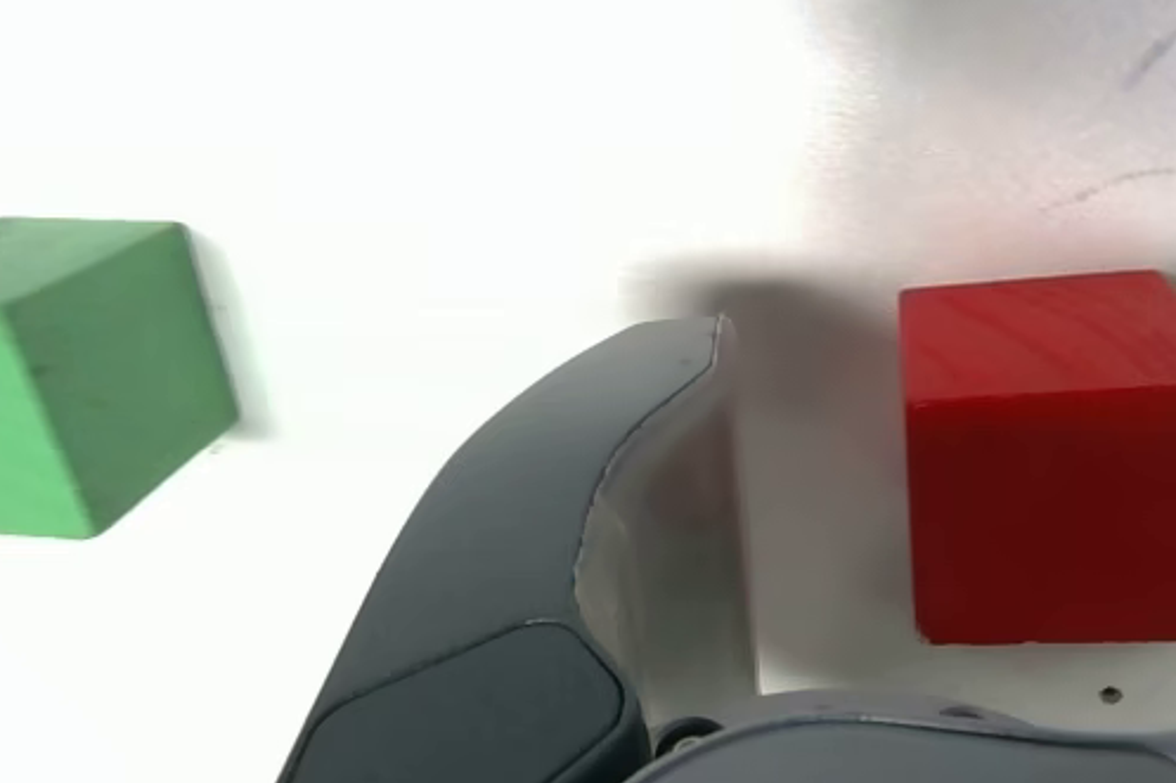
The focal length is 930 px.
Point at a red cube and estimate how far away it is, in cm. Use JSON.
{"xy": [1063, 455], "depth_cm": 11.3}
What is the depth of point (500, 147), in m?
0.147
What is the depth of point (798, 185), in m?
0.143
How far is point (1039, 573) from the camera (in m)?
0.121
